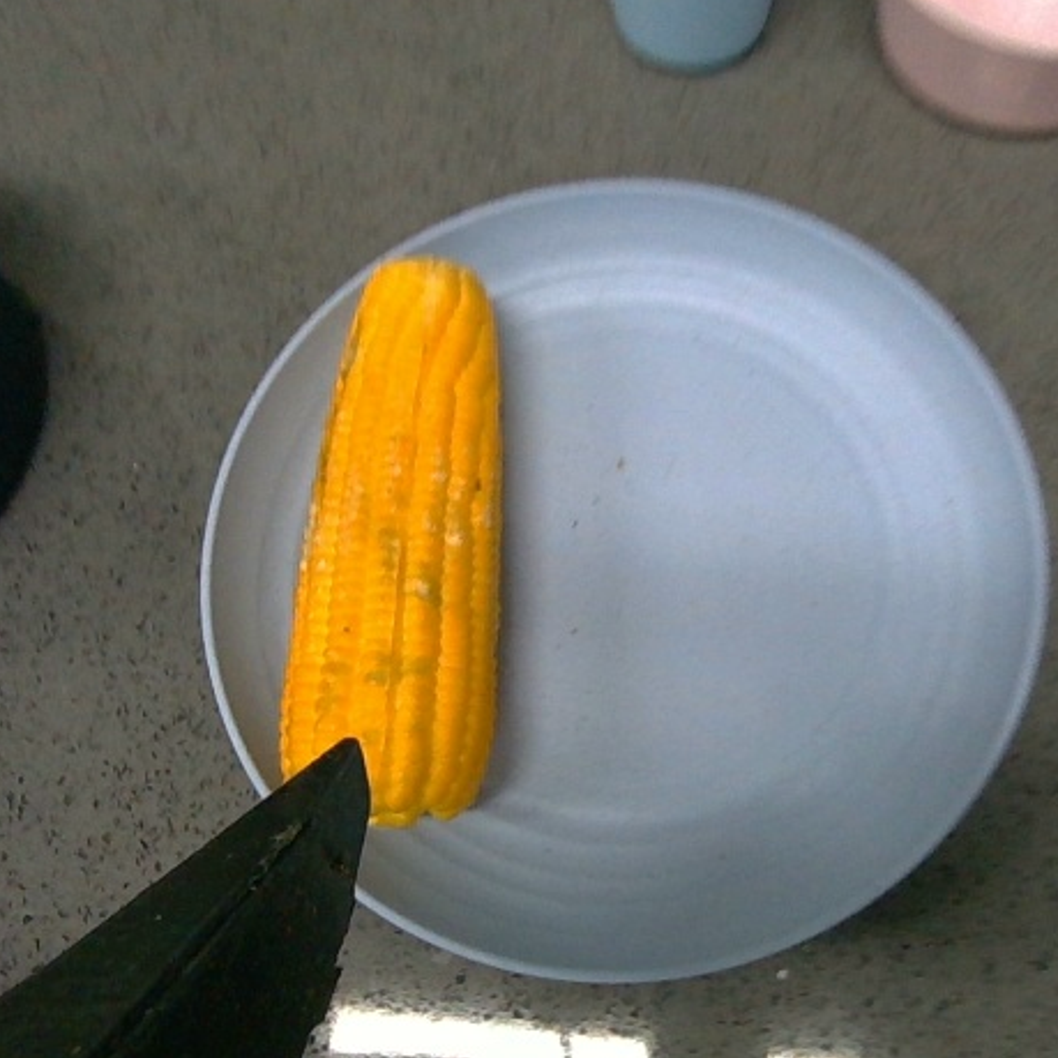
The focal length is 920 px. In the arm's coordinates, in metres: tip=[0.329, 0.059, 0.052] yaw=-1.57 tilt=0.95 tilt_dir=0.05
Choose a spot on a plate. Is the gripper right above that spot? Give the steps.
Plate: pixel (777, 524)
Spot straight below the gripper: (714, 880)
Offset right in the picture ≈ 0.019 m
Offset up in the picture ≈ 0.099 m
Picture right, in the arm's axes = (cos(yaw), sin(yaw)) = (cos(-1.57), sin(-1.57)) = (0.001, -1.000)
Picture up, in the arm's axes = (-sin(yaw), cos(yaw)) = (1.000, 0.001)
Move = offset right · picture right + offset up · picture up = 0.019 · (0.001, -1.000) + 0.099 · (1.000, 0.001) = (0.099, -0.019) m
Target = tip + move = (0.329, 0.059) + (0.099, -0.019) = (0.428, 0.040) m
Length of the move = √(0.099² + (-0.019)²) = 0.101 m
Lined up (within 0.02 m)? 0.101 ≥ 0.02, so no
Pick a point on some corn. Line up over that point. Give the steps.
Corn: pixel (393, 671)
Spot straight below the gripper: (714, 880)
Offset right in the picture ≈ -0.074 m
Offset up in the picture ≈ 0.042 m
Picture right, in the arm's axes = (cos(yaw), sin(yaw)) = (cos(-1.57), sin(-1.57)) = (0.001, -1.000)
Picture up, in the arm's axes = (-sin(yaw), cos(yaw)) = (1.000, 0.001)
Move = offset right · picture right + offset up · picture up = -0.074 · (0.001, -1.000) + 0.042 · (1.000, 0.001) = (0.042, 0.074) m
Target = tip + move = (0.329, 0.059) + (0.042, 0.074) = (0.371, 0.133) m
Length of the move = √(0.042² + 0.074²) = 0.085 m
Lined up already (within 0.02 m)? 0.085 ≥ 0.02, so no
